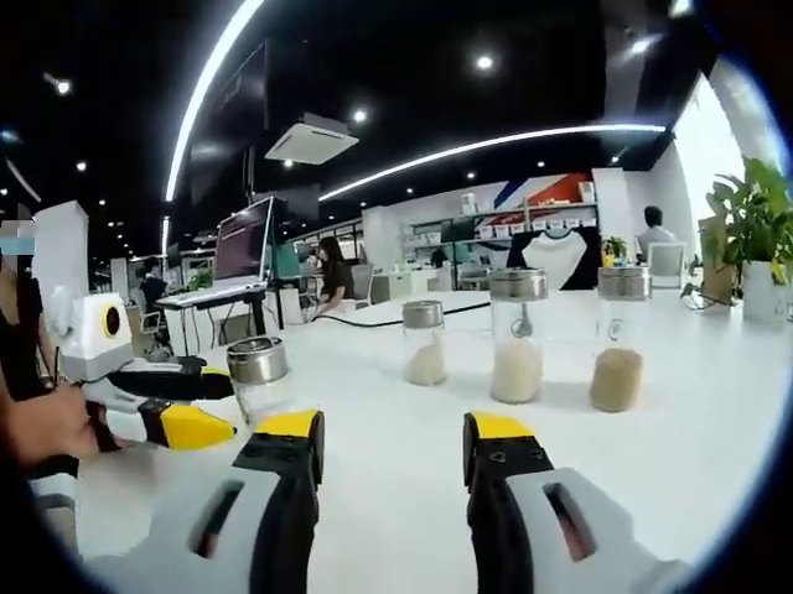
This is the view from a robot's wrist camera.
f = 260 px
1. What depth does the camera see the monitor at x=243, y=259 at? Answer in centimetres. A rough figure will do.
68 centimetres
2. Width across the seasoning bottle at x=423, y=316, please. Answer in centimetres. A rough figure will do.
4 centimetres
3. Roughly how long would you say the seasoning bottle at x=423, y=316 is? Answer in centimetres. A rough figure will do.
9 centimetres
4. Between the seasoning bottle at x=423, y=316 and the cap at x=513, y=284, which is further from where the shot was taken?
The seasoning bottle
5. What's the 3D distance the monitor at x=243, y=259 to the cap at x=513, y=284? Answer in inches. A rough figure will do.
28 inches
